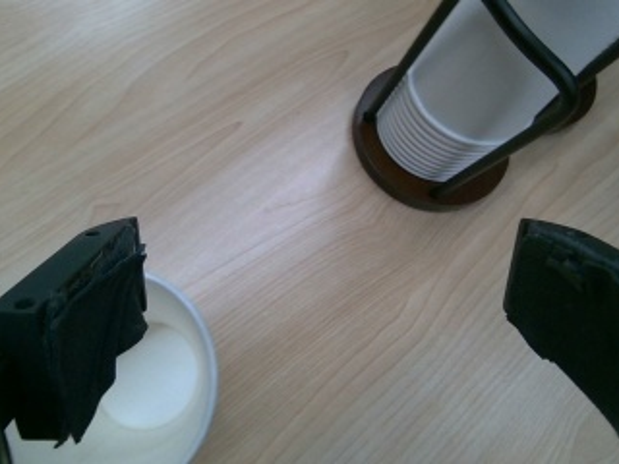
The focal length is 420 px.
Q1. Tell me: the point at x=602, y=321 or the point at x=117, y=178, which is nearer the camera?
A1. point at x=602, y=321

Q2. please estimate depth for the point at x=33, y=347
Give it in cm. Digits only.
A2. 6.0

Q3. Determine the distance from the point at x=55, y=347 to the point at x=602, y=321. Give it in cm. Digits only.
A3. 9.0

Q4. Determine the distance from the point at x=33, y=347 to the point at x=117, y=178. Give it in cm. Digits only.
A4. 20.5

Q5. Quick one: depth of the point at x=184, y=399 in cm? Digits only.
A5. 21.5

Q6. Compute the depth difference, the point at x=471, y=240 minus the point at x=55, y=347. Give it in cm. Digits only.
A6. 21.5

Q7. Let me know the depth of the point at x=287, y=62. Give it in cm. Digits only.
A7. 29.2

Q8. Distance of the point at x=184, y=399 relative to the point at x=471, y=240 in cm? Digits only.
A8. 19.8

